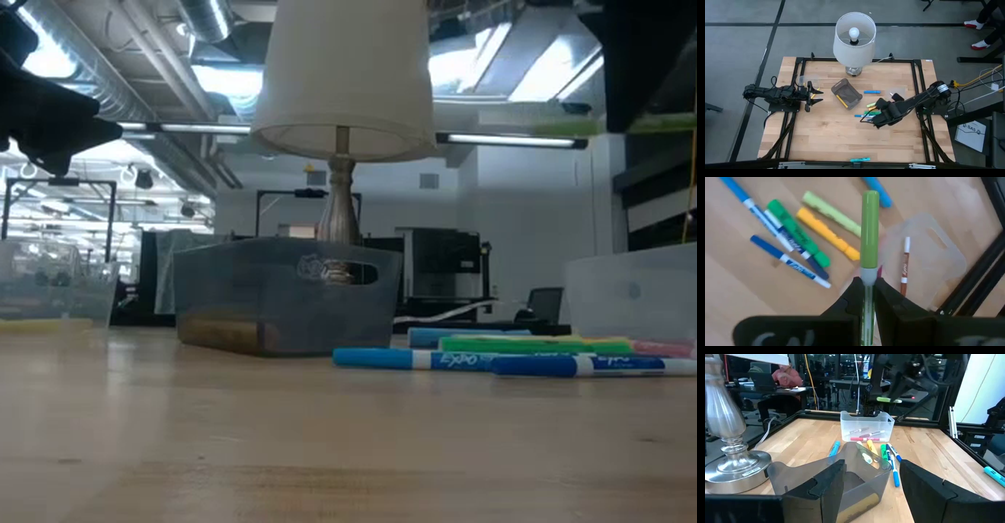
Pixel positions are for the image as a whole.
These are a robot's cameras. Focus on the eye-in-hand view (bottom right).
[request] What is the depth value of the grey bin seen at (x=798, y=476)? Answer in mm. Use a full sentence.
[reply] The camera's distance to the grey bin seen at (x=798, y=476) comes out to 333 mm.
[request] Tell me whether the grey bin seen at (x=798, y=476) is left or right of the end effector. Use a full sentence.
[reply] To line up with the grey bin seen at (x=798, y=476), the gripper must shift left.
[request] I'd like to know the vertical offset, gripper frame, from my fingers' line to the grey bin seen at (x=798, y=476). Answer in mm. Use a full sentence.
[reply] To line the gripper up with the grey bin seen at (x=798, y=476) in its own frame, it must move 134 mm down.
